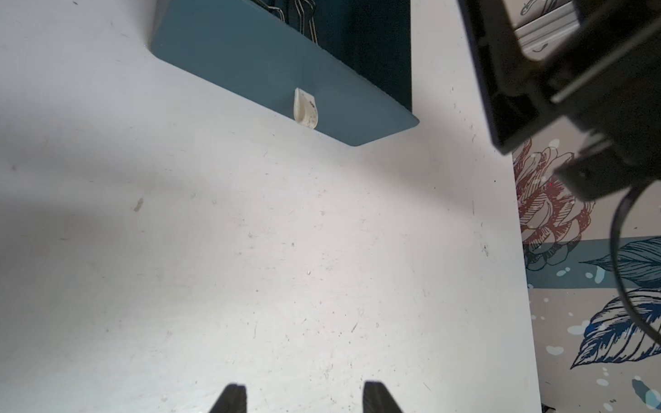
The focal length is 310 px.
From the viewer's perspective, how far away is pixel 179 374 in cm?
15.8

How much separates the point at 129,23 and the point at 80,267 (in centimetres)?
13.0

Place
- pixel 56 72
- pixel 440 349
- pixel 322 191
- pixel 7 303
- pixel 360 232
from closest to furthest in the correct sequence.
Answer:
pixel 7 303
pixel 56 72
pixel 322 191
pixel 360 232
pixel 440 349

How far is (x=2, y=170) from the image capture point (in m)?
0.122

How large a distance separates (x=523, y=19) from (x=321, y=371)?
2.724ft

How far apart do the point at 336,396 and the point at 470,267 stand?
11.43 inches

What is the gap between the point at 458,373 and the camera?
0.378 meters

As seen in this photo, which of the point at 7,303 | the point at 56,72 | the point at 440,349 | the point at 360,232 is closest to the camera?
the point at 7,303

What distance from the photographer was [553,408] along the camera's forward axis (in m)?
0.632

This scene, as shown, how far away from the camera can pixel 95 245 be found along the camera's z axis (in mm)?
142

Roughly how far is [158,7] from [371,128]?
165mm

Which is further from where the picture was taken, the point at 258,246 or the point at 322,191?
the point at 322,191

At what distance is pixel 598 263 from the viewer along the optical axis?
0.612 metres

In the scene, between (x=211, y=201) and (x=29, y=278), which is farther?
(x=211, y=201)

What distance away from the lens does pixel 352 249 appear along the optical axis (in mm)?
276

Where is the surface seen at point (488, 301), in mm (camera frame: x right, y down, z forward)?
(236, 135, 475)

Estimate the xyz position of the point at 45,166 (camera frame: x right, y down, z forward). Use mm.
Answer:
(-133, -17, 133)

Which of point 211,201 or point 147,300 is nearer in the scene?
point 147,300

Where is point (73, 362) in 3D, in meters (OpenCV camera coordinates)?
(-0.118, 0.067, 0.128)

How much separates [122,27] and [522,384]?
26.48 inches

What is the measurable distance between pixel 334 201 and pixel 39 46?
0.670 feet

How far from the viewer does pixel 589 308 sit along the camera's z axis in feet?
2.009

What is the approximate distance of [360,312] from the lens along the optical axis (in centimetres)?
26.9
